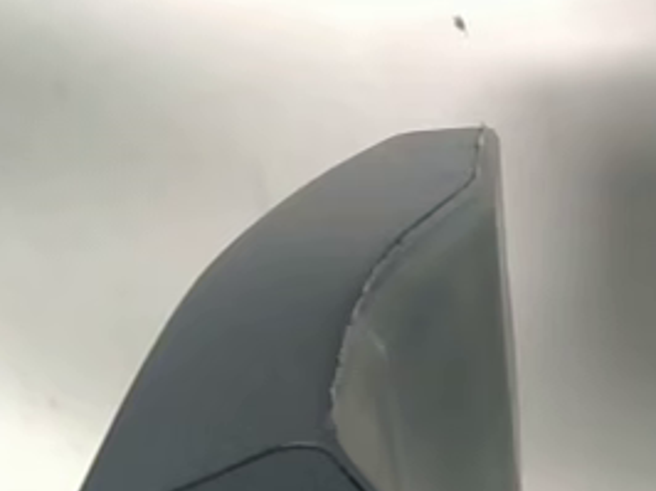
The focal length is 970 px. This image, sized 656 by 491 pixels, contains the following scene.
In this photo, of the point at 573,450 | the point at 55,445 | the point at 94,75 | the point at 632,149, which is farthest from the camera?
the point at 55,445

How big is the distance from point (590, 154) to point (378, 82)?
5.1 centimetres

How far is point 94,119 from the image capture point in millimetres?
253

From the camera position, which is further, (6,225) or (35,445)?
(35,445)

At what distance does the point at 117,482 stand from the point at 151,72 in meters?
0.173

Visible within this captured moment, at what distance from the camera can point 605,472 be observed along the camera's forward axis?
272 millimetres

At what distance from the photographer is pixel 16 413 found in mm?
332

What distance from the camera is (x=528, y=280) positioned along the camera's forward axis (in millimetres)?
241

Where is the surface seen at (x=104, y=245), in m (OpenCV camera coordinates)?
(-0.060, 0.000, 0.277)

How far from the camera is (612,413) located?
0.258 m

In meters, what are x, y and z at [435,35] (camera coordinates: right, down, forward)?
(0.024, -0.046, 0.211)

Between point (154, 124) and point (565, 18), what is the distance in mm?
106

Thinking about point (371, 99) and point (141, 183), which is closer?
point (371, 99)

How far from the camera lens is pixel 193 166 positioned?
25.2 cm

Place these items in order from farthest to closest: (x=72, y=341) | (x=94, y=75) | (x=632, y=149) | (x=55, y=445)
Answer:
(x=55, y=445) → (x=72, y=341) → (x=94, y=75) → (x=632, y=149)

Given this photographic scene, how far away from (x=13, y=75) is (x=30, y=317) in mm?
82

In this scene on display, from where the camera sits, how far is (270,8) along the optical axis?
0.220 meters

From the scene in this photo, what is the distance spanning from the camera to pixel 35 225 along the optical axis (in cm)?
28.0

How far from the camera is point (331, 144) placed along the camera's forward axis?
23.5 centimetres

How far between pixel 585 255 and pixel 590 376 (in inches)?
1.57

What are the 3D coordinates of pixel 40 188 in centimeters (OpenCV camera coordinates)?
(-7.5, -1.5, 27.2)

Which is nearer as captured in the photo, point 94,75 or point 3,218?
point 94,75

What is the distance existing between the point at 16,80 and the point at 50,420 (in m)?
0.124
